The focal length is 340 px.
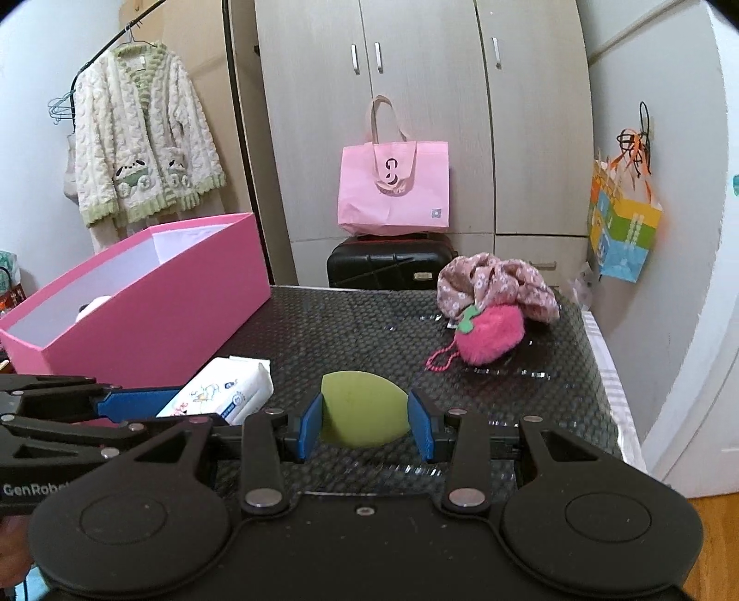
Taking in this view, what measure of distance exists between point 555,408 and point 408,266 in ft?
2.391

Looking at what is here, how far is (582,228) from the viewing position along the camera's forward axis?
0.959m

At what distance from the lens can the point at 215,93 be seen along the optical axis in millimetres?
1031

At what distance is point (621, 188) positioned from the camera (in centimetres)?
53.7

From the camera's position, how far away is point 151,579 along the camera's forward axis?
3.1cm

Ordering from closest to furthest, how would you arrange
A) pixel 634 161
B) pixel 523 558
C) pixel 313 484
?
pixel 523 558 → pixel 313 484 → pixel 634 161

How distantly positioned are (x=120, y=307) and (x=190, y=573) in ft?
0.794

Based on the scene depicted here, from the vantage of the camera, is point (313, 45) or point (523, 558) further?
point (313, 45)

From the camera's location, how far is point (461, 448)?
0.258 ft

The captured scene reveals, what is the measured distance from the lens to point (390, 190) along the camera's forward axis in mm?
915

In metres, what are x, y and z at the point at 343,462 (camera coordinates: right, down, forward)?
(-0.013, 0.090, 0.206)

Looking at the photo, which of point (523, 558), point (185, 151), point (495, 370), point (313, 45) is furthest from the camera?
point (185, 151)

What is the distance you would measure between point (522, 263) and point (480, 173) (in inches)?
33.11

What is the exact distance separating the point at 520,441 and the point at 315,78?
3.753 ft

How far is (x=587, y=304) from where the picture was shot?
37.15 inches

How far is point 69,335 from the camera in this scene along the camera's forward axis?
16.7 cm

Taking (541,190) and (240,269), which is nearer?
(240,269)

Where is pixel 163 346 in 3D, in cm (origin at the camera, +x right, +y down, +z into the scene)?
(-17.2, 2.2, 25.9)

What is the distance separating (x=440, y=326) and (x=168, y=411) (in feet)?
0.815

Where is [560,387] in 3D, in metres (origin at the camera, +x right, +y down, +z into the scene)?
(0.151, 0.051, 0.232)

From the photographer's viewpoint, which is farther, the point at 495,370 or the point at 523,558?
the point at 495,370

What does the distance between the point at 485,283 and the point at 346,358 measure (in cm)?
13.5

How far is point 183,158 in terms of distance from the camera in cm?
102.7
